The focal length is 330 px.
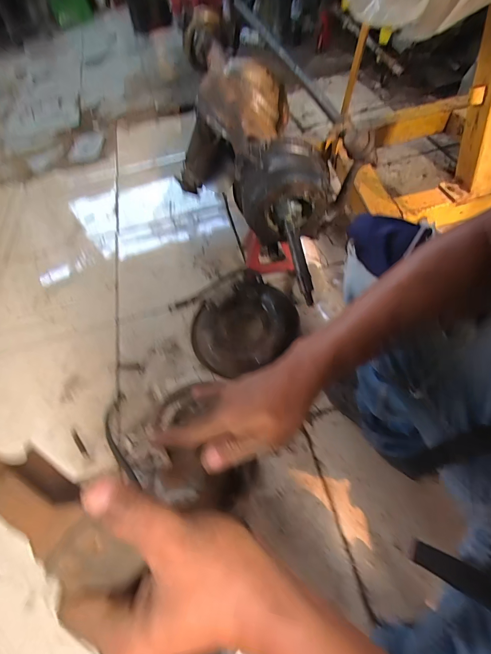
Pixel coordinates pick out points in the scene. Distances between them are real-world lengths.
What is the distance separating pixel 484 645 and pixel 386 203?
81.4 cm

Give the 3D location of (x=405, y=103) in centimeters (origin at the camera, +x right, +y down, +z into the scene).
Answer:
(68.3, -95.6, 140.6)

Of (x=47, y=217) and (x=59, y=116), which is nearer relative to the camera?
(x=47, y=217)

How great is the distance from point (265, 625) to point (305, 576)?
484mm

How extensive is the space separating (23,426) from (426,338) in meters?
0.850

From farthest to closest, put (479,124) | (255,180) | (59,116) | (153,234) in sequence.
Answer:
(59,116) > (153,234) > (479,124) > (255,180)

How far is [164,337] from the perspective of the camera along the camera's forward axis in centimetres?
88.7

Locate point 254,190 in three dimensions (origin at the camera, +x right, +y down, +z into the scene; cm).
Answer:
(1.6, -24.4, 58.9)

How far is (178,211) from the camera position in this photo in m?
1.208

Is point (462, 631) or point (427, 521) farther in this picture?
point (427, 521)

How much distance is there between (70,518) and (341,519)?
0.581m

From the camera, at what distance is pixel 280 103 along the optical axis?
0.843 meters

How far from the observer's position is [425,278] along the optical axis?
0.289 meters

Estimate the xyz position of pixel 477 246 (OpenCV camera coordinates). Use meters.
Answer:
(0.203, -0.071, 0.288)

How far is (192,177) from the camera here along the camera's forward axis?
96.6 centimetres

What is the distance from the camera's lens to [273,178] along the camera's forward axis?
1.907ft

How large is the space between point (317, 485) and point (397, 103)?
1603 mm

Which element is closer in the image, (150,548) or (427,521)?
(150,548)

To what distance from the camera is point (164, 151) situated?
172.4 centimetres

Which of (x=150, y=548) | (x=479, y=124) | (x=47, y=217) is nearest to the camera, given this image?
(x=150, y=548)

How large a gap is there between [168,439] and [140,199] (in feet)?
4.206

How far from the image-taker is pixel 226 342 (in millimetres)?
804

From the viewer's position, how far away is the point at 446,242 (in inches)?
11.71
